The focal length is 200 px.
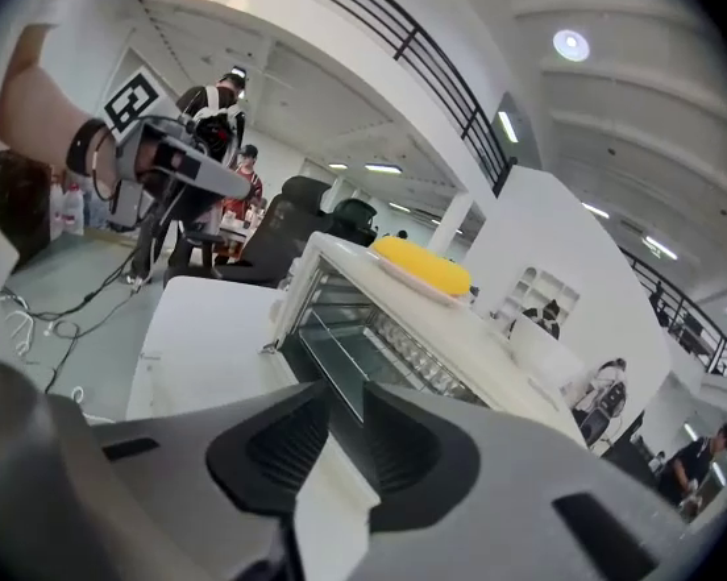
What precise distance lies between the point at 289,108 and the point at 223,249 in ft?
10.645

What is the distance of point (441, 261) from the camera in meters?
0.256

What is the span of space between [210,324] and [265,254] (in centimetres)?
74.2

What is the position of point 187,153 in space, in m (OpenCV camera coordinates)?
(-0.155, -0.123, 0.114)

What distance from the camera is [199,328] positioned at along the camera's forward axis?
30.7 cm

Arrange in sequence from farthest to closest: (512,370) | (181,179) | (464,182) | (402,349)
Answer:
(464,182), (402,349), (512,370), (181,179)

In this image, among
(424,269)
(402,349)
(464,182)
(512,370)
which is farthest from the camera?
(464,182)

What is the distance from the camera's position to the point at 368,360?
0.411 metres

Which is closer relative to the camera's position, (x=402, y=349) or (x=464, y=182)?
(x=402, y=349)

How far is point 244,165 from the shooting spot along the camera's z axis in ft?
5.372

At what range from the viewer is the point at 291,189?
95.5cm

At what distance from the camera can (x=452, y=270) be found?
0.849ft

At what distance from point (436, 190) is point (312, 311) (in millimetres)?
4634

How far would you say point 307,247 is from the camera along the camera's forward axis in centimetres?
28.8

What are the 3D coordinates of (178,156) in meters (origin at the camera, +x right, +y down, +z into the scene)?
(-0.163, -0.120, 0.110)

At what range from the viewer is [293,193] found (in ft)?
3.129

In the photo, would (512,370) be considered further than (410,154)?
No

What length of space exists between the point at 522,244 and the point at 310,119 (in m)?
4.636

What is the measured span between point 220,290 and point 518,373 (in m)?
0.603

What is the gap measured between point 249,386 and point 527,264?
393.2 cm

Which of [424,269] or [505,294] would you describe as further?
[505,294]

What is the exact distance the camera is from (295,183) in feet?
3.092

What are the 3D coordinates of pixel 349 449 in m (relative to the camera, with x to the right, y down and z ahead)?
(-0.016, 0.241, 0.254)
